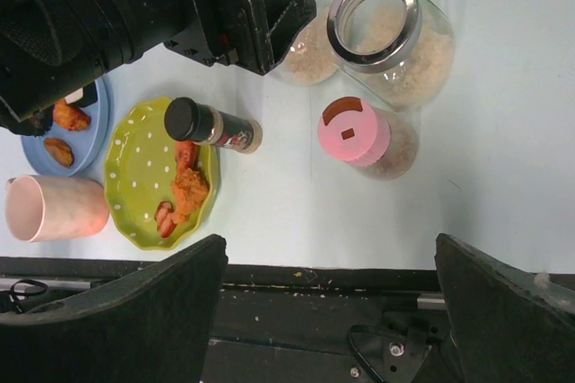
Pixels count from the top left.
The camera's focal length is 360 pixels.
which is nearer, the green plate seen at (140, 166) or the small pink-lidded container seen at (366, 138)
The small pink-lidded container
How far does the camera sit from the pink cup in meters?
Approximately 0.451 m
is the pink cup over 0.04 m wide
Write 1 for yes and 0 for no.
1
